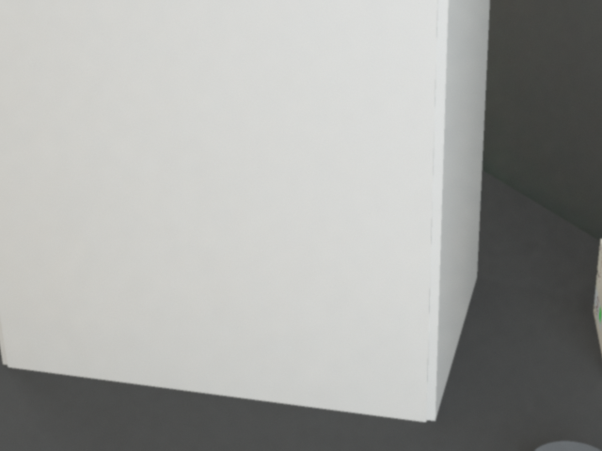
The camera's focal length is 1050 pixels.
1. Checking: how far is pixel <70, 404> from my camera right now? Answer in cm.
About 89.4 cm from the camera.
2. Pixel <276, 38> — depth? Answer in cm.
That's 76.1 cm.
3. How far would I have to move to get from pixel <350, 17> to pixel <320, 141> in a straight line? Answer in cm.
Approximately 9.7 cm.
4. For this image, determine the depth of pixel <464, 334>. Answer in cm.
The depth is 98.4 cm.
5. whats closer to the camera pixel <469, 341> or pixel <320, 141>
pixel <320, 141>
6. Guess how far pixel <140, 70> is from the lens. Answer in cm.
About 80.2 cm from the camera.
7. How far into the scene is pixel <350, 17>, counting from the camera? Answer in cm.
Maybe 74.0 cm.
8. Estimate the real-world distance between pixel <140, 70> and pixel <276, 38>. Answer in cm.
They're about 11.3 cm apart.
